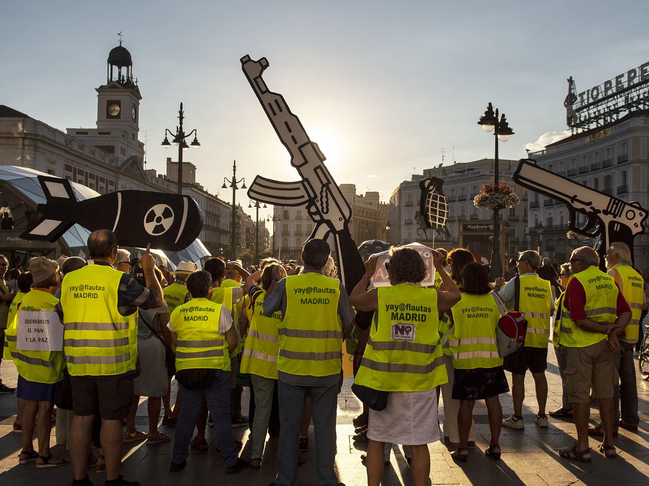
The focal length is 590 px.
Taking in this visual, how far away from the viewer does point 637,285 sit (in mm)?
6246

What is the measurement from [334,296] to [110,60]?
275ft

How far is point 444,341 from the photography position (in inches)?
204

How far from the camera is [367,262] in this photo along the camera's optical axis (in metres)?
5.05

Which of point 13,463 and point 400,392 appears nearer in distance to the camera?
point 400,392

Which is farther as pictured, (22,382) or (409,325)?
(22,382)

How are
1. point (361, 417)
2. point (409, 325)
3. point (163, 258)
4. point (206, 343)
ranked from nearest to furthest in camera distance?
1. point (409, 325)
2. point (206, 343)
3. point (361, 417)
4. point (163, 258)

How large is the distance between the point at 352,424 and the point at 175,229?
9.77 ft

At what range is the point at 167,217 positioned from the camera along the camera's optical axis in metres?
6.85

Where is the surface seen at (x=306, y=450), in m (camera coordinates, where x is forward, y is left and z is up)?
(5.44, 0.16, -1.93)

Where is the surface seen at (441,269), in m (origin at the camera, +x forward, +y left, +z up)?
(4.42, -0.89, -0.20)

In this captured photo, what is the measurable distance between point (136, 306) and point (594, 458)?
13.6 ft

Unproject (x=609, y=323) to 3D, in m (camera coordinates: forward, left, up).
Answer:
(5.19, -2.57, -0.73)

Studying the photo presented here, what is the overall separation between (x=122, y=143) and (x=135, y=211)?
71.2 metres

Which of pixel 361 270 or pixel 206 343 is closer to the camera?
pixel 206 343

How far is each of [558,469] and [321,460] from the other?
7.01 feet

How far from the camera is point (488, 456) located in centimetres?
517

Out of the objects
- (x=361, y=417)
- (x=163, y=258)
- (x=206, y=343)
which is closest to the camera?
(x=206, y=343)

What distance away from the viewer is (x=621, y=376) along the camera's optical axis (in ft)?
20.0

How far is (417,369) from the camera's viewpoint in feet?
12.6

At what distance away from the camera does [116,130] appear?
241 feet

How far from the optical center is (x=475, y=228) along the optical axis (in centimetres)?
2245

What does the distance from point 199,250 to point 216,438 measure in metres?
24.2
